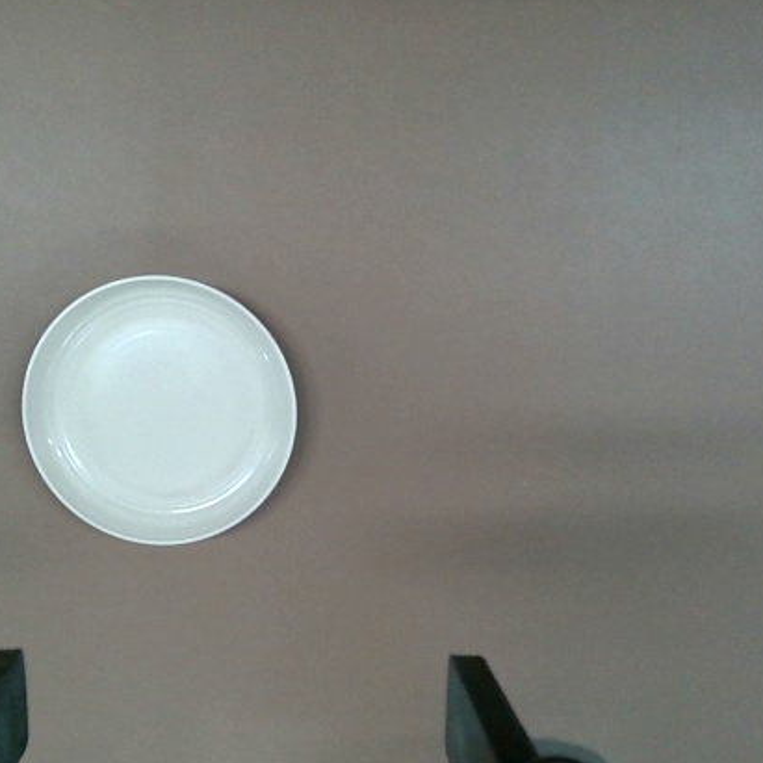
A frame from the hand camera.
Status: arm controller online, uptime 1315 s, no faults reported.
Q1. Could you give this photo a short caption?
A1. Lone item on a plain brownish-grey surface

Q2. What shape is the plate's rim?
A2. Round, like a circle

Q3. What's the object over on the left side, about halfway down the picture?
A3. It's an empty white plate.

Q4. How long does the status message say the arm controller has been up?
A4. 1315 s

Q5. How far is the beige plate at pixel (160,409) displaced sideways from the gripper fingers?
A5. Left 8.4 centimeters

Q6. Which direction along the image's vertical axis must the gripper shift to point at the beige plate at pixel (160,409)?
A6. Up

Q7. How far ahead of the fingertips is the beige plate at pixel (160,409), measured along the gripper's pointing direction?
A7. 38.4 centimeters

